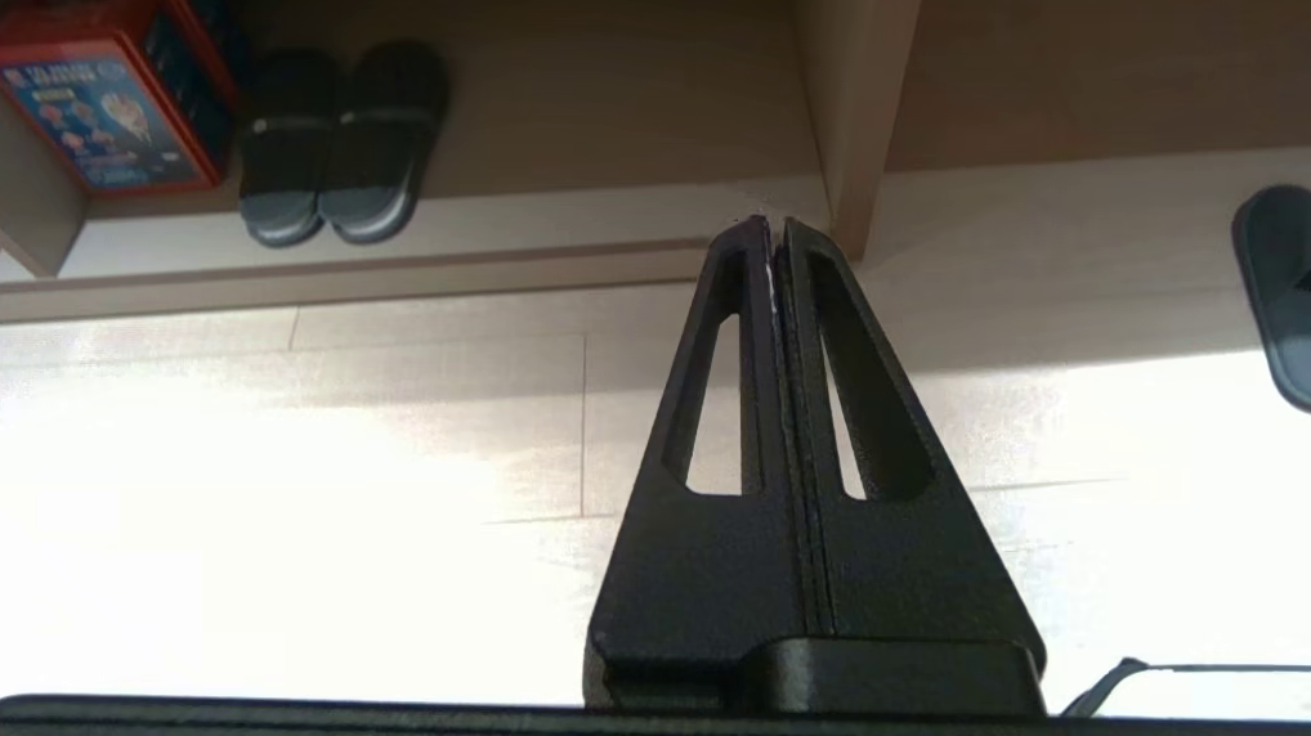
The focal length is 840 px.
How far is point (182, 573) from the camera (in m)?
0.74
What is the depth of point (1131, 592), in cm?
71.4
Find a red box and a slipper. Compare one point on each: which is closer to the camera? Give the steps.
Red box: pixel (86, 55), depth ≈ 75.1 cm
Slipper: pixel (1306, 274), depth ≈ 84.4 cm
Depths: 75.1 < 84.4
Answer: red box
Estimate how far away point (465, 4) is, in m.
1.05
